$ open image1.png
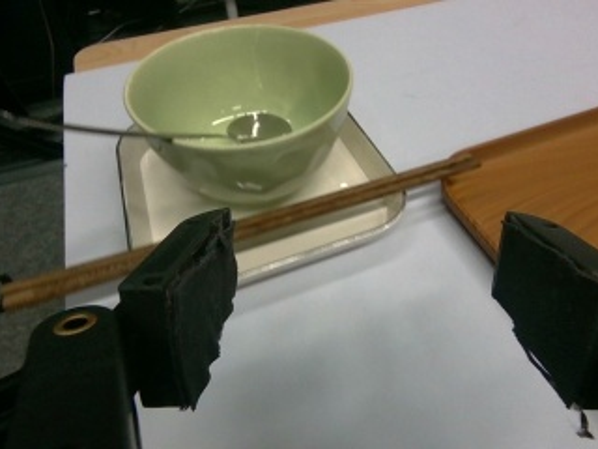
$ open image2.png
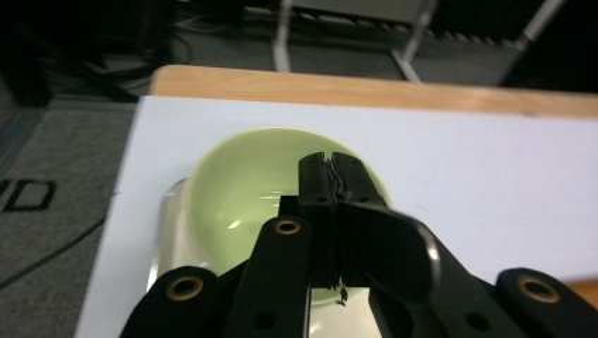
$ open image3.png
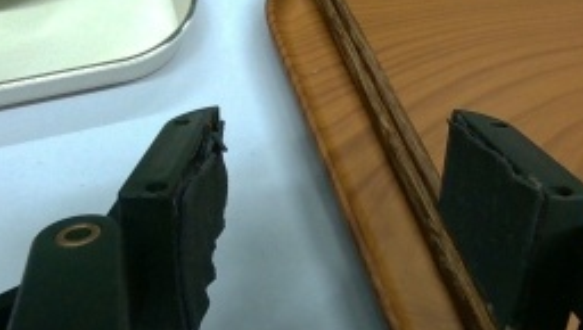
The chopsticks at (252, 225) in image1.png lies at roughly 21.0 centimeters from the camera.
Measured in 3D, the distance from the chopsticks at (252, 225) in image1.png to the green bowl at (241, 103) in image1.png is 10.8 centimeters.
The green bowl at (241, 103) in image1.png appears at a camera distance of 27.9 centimeters.
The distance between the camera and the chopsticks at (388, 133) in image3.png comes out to 16.3 centimeters.
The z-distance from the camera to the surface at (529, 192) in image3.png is 7.6 centimeters.
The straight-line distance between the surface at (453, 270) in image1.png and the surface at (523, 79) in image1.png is 21.2 centimeters.
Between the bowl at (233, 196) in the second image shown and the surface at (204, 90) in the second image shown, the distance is 20.0 centimeters.
